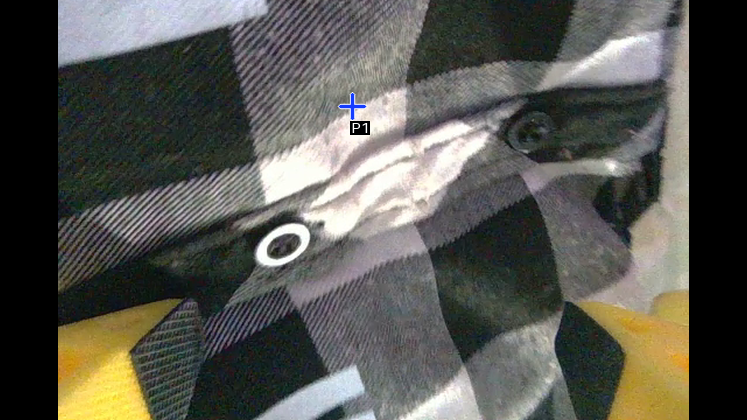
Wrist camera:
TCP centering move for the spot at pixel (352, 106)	Left: 0.6 cm, up: 3.5 cm.
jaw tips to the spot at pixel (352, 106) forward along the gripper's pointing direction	1.8 cm.
